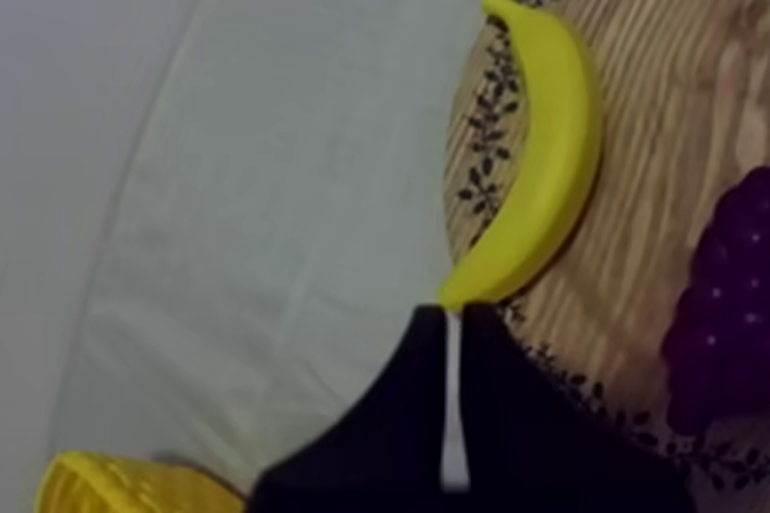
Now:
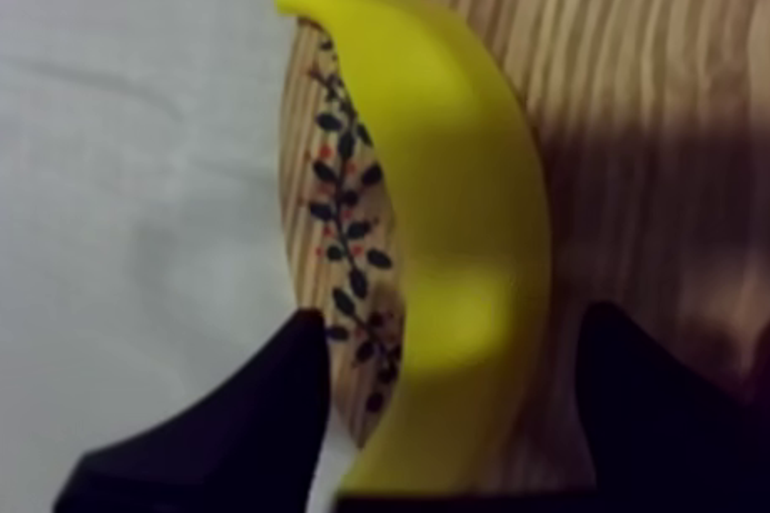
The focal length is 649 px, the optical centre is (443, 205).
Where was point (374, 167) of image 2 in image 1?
[513, 103]
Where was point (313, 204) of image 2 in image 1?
[471, 119]
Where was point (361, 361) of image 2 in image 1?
[476, 214]
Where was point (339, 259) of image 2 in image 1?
[479, 151]
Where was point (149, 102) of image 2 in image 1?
[365, 58]
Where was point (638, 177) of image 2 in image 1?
[652, 128]
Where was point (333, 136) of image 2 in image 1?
[492, 84]
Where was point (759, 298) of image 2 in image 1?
[710, 199]
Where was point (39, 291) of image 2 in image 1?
[221, 176]
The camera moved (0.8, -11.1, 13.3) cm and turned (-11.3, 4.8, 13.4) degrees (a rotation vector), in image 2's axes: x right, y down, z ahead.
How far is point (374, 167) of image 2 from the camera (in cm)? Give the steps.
Match in image 1: (513, 103)
Lens distortion: small
Without the rotation = (513, 103) rotated by (11.3, -4.8, -13.4) degrees = (419, -40)
Disparity in y = -40 − 167 = -207 px
Pixels from centre = -40 − 205 = -245 px
Depth = (focal length × move down − pixels from centre × move ahead) / disparity = (649 × (-11.1) − (-245) × 13.3) / (-207) = (-7203.9 − (-3258.5)) / (-207) = -3945.4 / (-207) = 19.1 cm
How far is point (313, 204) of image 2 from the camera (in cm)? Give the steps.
Match in image 1: (471, 119)
Lens distortion: small
Without the rotation = (471, 119) rotated by (11.3, -4.8, -13.4) degrees = (380, -14)
Disparity in y = -14 − 204 = -218 px
Pixels from centre = -14 − 205 = -219 px
Depth = (focal length × move down − pixels from centre × move ahead) / disparity = (649 × (-11.1) − (-219) × 13.3) / (-218) = (-7203.9 − (-2912.7)) / (-218) = -4291.2 / (-218) = 19.7 cm
